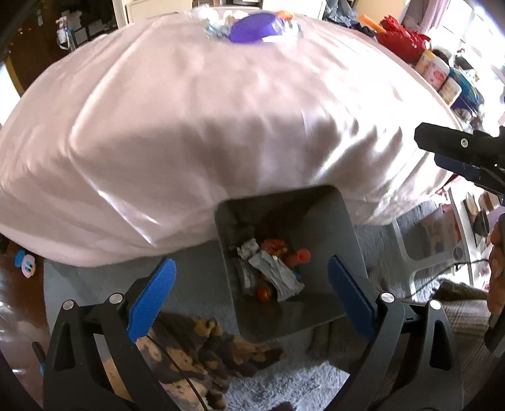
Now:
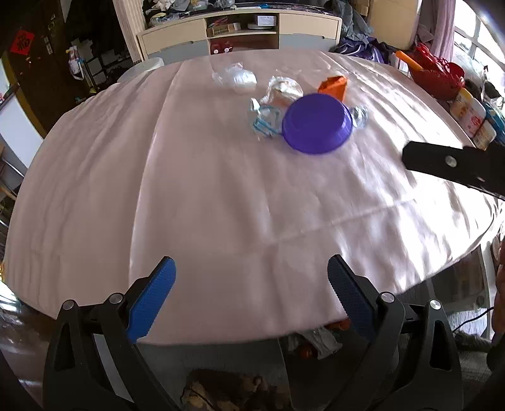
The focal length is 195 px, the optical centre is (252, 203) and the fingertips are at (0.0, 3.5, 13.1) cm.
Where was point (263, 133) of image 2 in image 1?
[212, 33]
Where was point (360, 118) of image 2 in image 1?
[293, 28]
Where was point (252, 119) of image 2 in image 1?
[205, 25]
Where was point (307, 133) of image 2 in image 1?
[244, 29]
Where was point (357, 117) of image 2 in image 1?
[292, 27]
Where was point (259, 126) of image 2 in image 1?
[210, 29]
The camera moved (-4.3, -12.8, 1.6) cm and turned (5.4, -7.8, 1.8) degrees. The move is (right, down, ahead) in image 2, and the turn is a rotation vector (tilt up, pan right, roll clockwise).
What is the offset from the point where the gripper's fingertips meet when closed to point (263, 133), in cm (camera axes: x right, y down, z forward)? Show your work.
In image 1: (212, 33)
Lens distortion: too large to triangulate
Estimated depth ≈ 18.5 cm
Right of the camera ≈ 1.1 cm
Down from the camera ≈ -7.0 cm
Offset = (right, down, depth) − fingertips = (1.1, -7.0, 18.5) − (0.0, 3.5, 13.1) = (1.1, -10.5, 5.4) cm
Would the fingertips close on that exact spot? no
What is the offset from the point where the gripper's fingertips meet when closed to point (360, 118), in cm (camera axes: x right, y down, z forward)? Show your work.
In image 1: (293, 28)
Lens distortion: too large to triangulate
Estimated depth ≈ 17.6 cm
Right of the camera ≈ 11.8 cm
Down from the camera ≈ -9.3 cm
Offset = (right, down, depth) − fingertips = (11.8, -9.3, 17.6) − (0.0, 3.5, 13.1) = (11.8, -12.8, 4.5) cm
Would the fingertips close on that exact spot? no
